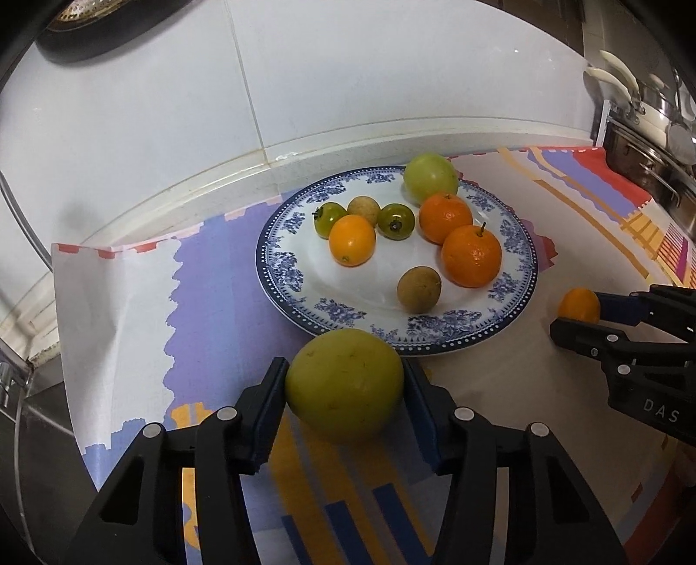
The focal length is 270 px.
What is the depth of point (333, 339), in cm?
10.0
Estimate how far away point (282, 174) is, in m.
0.25
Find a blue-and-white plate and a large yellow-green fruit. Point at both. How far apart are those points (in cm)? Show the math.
Blue-and-white plate: at (322, 295), depth ≈ 16.4 cm
Large yellow-green fruit: at (344, 381), depth ≈ 8.7 cm
Difference across the image ≈ 3.2 cm
Depth difference = 16.4 - 8.7 = 7.7 cm
Total distance = √(difference across the image² + depth difference²) = √(3.2² + 7.7²) = 8.3 cm
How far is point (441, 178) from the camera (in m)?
0.19
